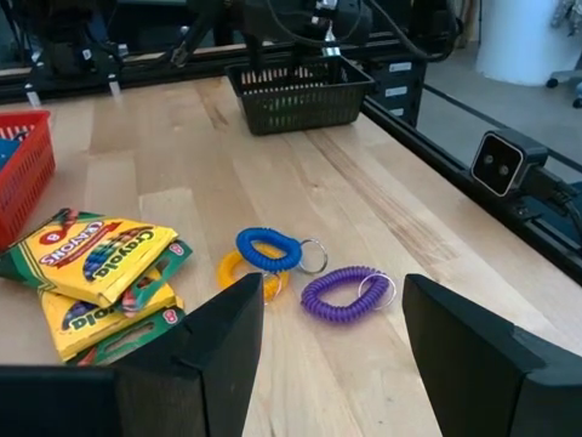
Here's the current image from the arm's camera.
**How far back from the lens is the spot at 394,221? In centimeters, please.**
31.9

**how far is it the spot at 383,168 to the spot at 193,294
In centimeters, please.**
22.3

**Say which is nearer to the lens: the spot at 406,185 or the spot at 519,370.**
spot at 519,370

